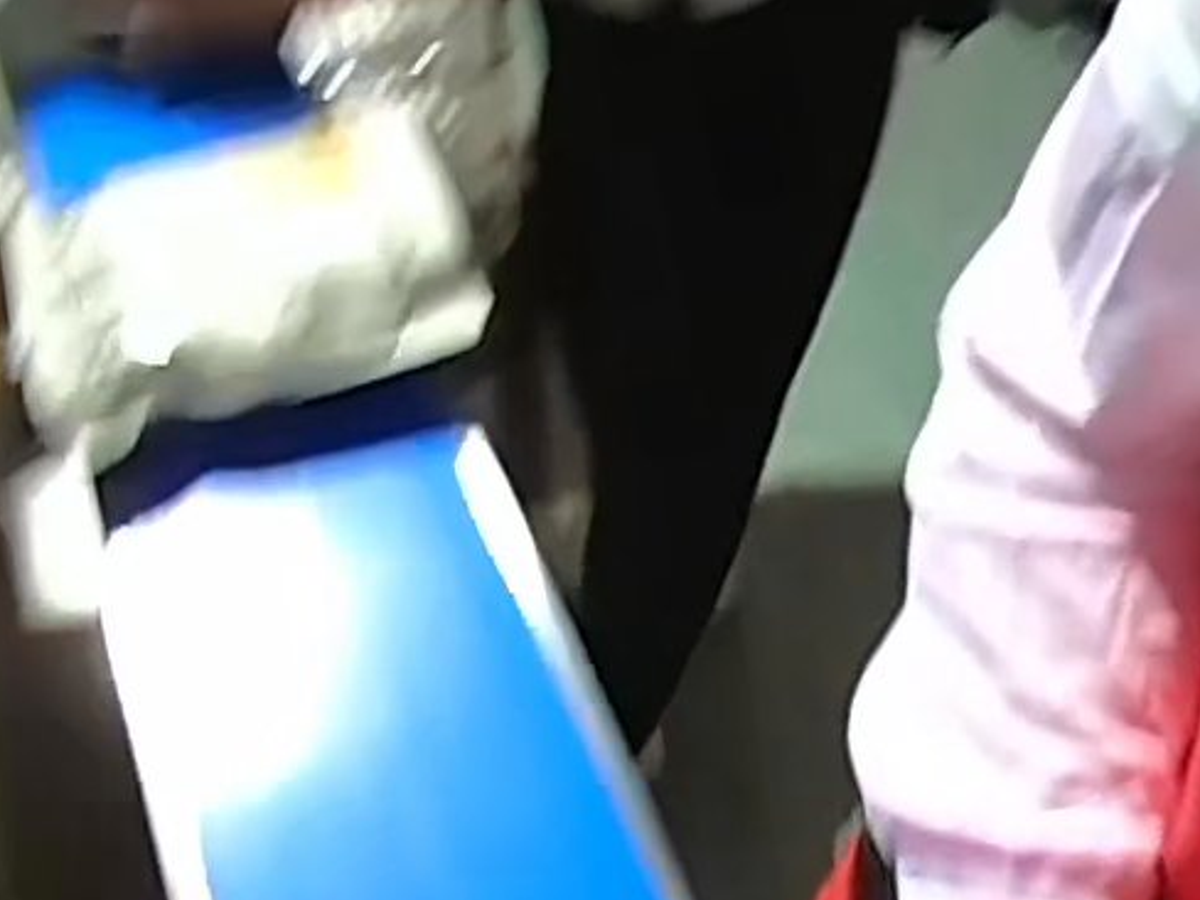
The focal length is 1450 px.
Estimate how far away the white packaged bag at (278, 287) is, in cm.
60.7
